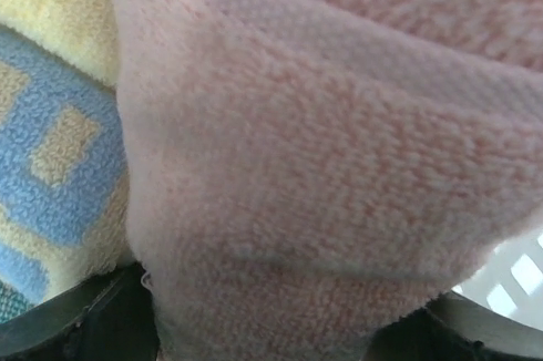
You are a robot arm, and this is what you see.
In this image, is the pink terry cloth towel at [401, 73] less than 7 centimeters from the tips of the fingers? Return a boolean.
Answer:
false
